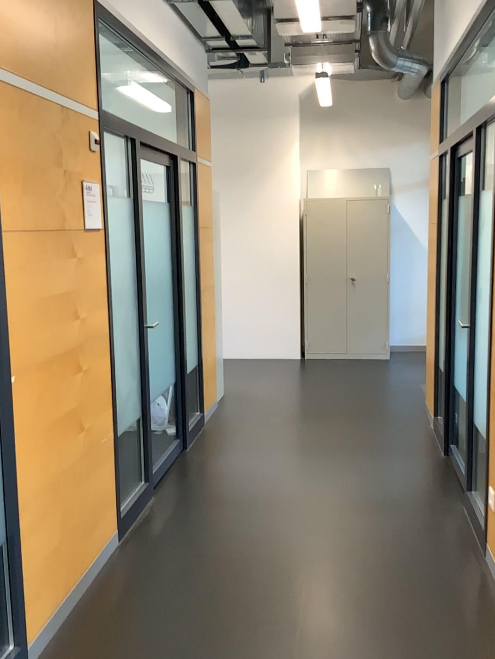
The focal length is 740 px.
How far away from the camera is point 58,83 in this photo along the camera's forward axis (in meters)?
2.97

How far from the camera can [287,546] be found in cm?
362

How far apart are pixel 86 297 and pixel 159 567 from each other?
4.24ft

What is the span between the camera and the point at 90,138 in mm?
3291

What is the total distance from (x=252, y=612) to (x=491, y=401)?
137cm

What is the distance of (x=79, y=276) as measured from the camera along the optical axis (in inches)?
126

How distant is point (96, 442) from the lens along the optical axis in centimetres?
339

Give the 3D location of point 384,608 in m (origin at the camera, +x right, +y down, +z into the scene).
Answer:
(0.56, 1.14, 3.01)

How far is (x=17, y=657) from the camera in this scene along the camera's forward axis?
2619mm

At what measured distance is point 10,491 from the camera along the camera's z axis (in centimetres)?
255

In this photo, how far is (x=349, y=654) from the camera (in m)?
2.71

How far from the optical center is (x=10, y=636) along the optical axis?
2.61 metres

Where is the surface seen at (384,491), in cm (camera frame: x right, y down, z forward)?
(80, 95, 431)

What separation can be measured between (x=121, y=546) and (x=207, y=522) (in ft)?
1.64

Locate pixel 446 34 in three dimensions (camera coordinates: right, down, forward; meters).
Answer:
(1.27, -1.88, 4.64)

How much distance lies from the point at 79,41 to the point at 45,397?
1553 mm
